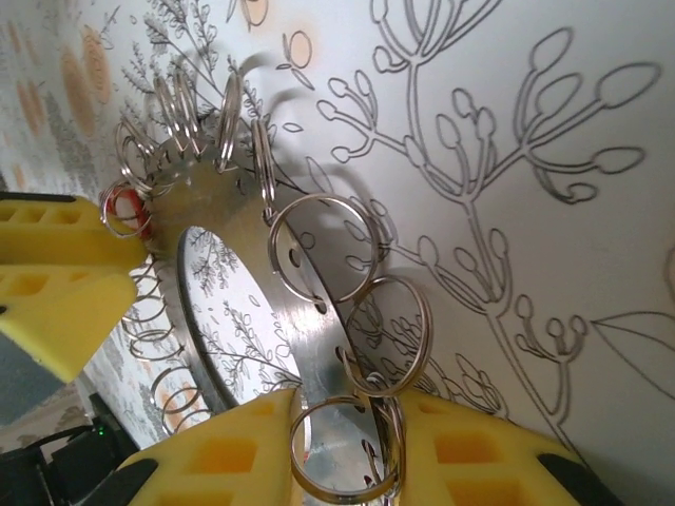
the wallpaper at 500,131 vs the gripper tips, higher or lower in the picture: Higher
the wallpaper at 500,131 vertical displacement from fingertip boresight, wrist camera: Up: 63 mm
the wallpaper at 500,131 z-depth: 58 mm
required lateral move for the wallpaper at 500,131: Right
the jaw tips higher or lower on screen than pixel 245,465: Higher
